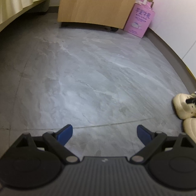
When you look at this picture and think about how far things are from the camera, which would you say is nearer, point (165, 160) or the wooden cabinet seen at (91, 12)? point (165, 160)
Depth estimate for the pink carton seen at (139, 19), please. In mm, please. 615
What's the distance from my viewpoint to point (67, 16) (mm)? 460
